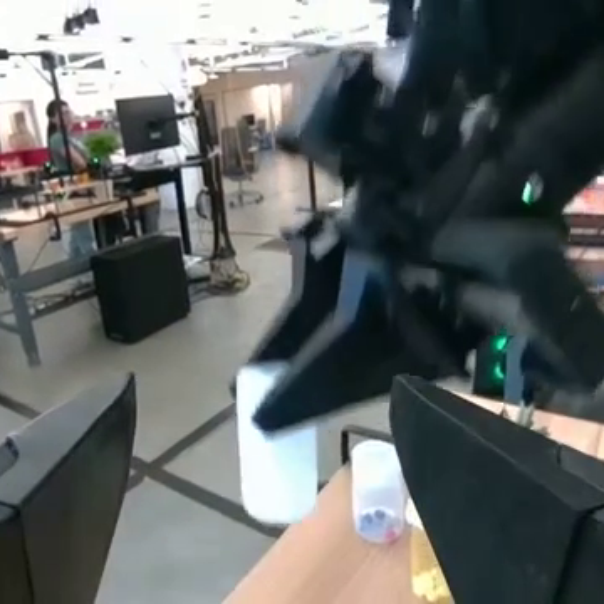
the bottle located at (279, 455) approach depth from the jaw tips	10.4 cm
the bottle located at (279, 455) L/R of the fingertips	right
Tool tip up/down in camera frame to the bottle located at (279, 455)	down
